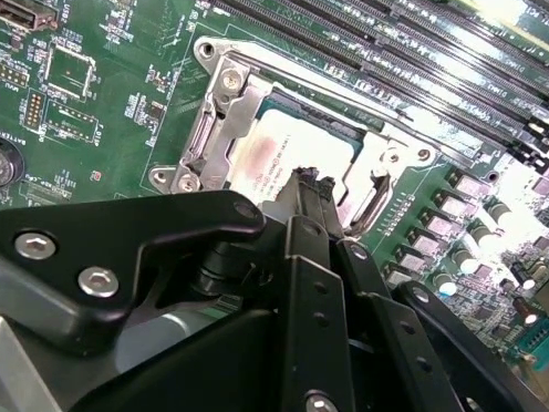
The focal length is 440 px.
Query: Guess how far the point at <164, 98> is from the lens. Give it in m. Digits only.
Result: 0.171
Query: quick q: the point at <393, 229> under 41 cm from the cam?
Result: yes
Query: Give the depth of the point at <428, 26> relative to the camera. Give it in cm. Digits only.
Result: 15.5
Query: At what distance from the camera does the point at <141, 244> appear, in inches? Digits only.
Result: 3.3
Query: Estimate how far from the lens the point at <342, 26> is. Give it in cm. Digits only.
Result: 15.5
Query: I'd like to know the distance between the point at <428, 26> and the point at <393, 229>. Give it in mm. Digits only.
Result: 84
